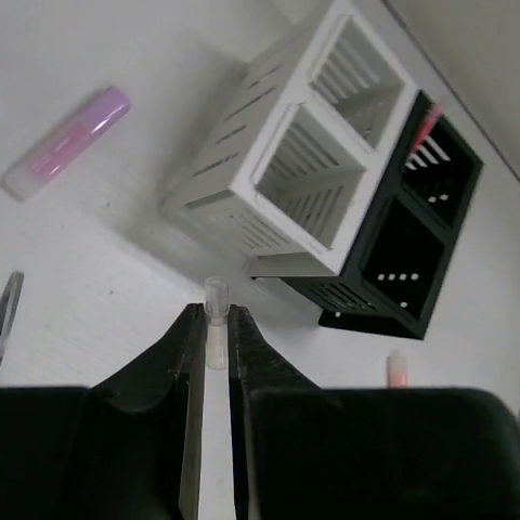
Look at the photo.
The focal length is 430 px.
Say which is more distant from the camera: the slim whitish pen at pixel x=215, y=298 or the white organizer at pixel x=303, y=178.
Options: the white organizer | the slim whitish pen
the white organizer
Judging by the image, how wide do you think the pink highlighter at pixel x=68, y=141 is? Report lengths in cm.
2.8cm
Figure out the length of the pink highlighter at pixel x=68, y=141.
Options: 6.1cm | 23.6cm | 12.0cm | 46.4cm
12.0cm
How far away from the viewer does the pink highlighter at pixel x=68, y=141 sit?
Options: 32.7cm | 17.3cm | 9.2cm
32.7cm
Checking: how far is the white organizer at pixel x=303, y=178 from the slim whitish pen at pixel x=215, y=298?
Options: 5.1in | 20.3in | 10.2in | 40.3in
10.2in
